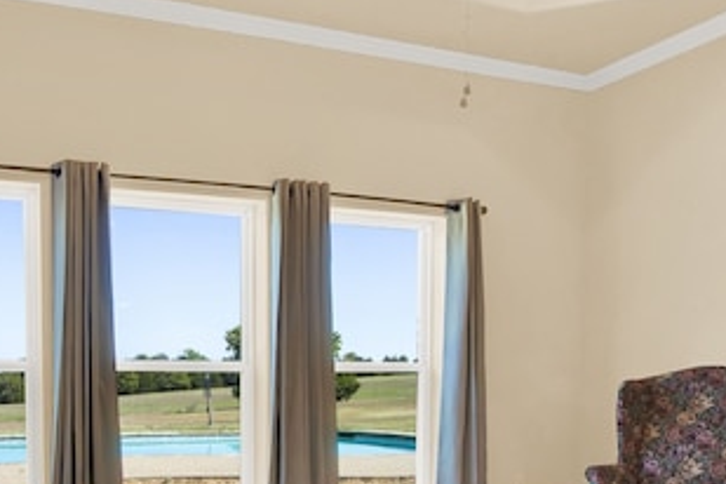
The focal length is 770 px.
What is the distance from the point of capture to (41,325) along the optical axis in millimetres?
3783

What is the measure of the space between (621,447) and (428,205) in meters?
1.78

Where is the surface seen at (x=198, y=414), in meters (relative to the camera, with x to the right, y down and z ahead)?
(-0.95, 1.00, 4.34)

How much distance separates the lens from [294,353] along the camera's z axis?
14.1 feet

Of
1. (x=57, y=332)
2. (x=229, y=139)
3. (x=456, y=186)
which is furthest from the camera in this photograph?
(x=456, y=186)

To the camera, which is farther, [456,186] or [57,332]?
[456,186]

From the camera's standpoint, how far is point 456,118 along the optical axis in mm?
5300

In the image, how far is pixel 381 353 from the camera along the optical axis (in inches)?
198

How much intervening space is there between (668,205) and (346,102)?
2090mm

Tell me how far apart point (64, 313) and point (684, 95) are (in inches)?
154

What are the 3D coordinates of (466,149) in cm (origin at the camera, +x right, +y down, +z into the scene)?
(62, -57, 533)

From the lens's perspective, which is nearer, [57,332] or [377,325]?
[57,332]

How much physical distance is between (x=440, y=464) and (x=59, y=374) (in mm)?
2459

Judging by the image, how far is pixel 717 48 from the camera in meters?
5.15

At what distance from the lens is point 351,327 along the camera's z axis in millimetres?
4923

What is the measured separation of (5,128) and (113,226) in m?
0.77

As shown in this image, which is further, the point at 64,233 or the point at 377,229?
the point at 377,229

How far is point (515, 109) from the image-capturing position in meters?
5.57

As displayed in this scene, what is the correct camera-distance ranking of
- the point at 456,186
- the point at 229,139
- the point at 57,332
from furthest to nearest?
1. the point at 456,186
2. the point at 229,139
3. the point at 57,332

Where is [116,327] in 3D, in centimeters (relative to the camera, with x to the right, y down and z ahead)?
(-132, 45, 398)

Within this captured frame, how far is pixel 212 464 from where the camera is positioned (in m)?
4.38

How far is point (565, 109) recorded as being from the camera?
19.0 ft

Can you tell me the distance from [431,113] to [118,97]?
79.5 inches
